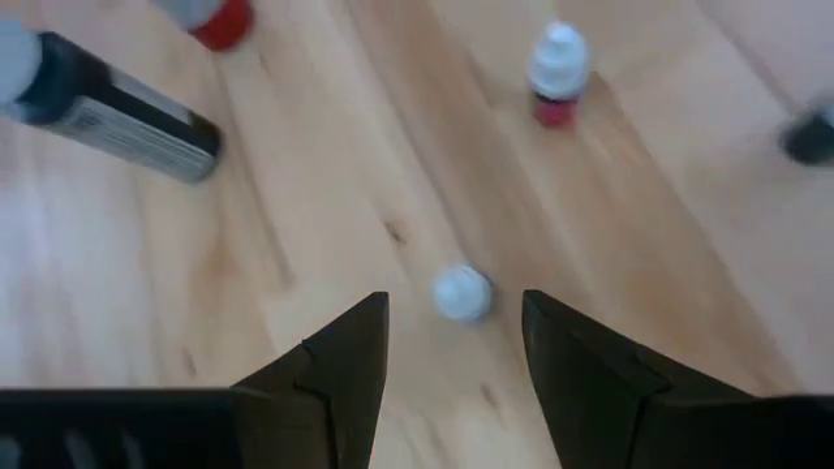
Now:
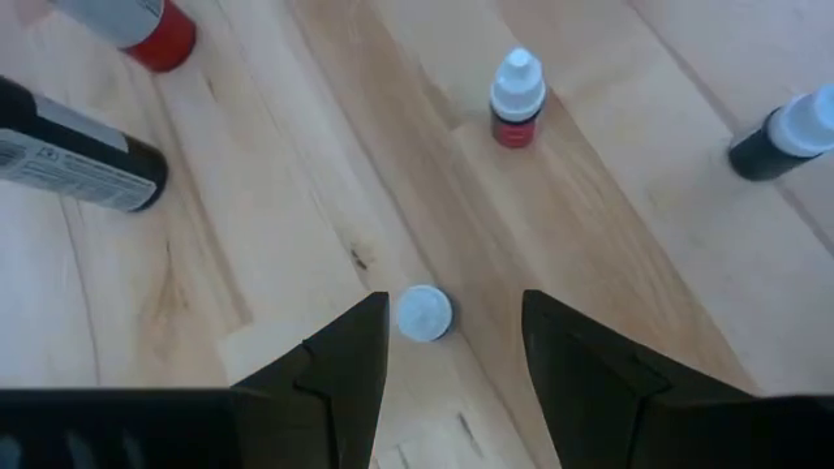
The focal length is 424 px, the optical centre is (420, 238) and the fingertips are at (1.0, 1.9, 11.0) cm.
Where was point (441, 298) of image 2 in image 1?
[476, 277]
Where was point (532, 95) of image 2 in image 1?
[573, 73]
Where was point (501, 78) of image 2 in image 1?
[541, 54]
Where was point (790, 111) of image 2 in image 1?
out of view
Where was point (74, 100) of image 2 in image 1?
[148, 78]
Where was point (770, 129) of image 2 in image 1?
[828, 111]
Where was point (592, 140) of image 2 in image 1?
[635, 121]
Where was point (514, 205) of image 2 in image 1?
[551, 185]
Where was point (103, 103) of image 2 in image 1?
[171, 81]
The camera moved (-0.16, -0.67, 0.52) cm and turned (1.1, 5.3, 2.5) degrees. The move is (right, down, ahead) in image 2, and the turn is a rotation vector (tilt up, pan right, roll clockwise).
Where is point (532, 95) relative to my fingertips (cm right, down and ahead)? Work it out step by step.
In image 1: (573, 73)
Lens distortion: small, but the point shifts too little to triangulate reliably
Estimated depth ≈ 13.3 cm
Right of the camera = (x - centre x) · depth / focal length = (532 - 420) · 13.3 / 424 = 3.5 cm
Down from the camera = (y - centre y) · depth / focal length = (95 - 238) · 13.3 / 424 = -4.5 cm
Offset = (right, down, depth) - fingertips = (3.5, -4.5, 13.3) - (1.0, 1.9, 11.0) = (2.5, -6.4, 2.3) cm
Between the fingers? no
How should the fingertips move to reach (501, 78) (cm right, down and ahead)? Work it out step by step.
In image 1: (541, 54)
Lens distortion: small
With the camera's turn undone = (541, 54) rotated by (-1.1, -5.3, -2.5) degrees = (491, 63)
Parallax in y = 63 - 78 = -15 px
Pixels from centre = 63 - 238 = -175 px
Depth = (focal length · move down - pixels from centre · move ahead) / parallax = (424 · (-0.67) - (-175) · 0.52) / (-15) = (-284.08 - (-91)) / (-15) = -193.08 / (-15) = 12.9 cm
Right of the camera = (x - centre x) · depth / focal length = (501 - 420) · 12.9 / 424 = 2.5 cm
Down from the camera = (y - centre y) · depth / focal length = (78 - 238) · 12.9 / 424 = -4.9 cm
Offset = (right, down, depth) - fingertips = (2.5, -4.9, 12.9) - (1.0, 1.9, 11.0) = (1.5, -6.8, 1.9) cm
Between the fingers? no
